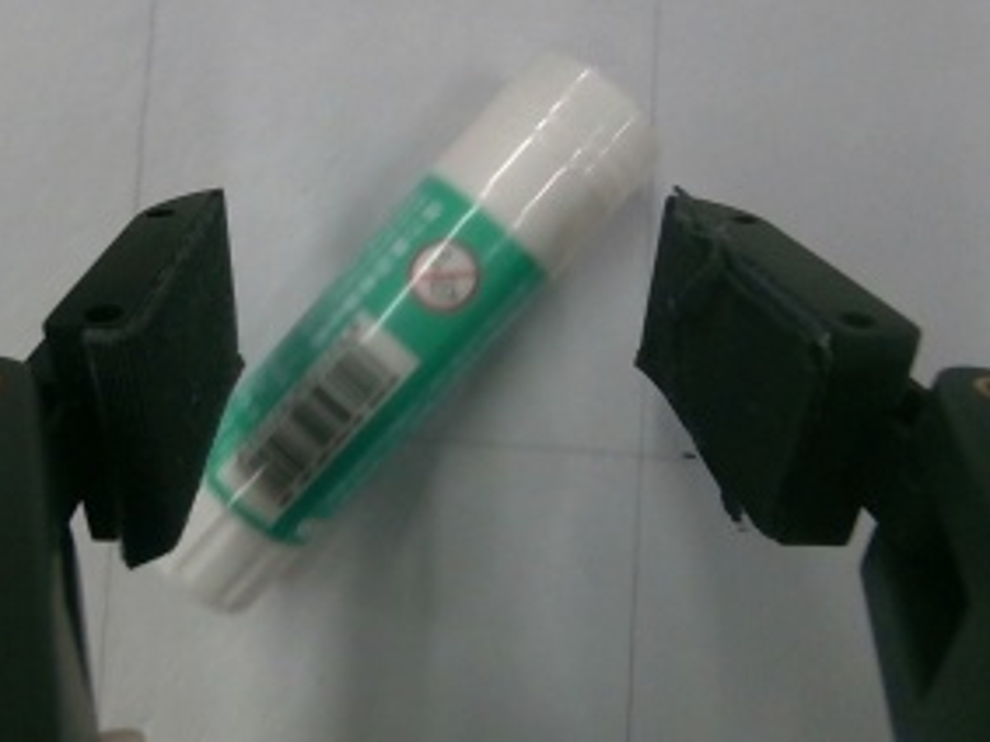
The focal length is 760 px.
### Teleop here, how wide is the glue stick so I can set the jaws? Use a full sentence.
The estimated width of the glue stick is 2 centimetres.

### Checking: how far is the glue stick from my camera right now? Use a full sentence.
The distance from the camera to the glue stick comes out to 11 centimetres.

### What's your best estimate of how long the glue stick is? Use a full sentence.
Lengthwise, the glue stick comes in at around 9 centimetres.

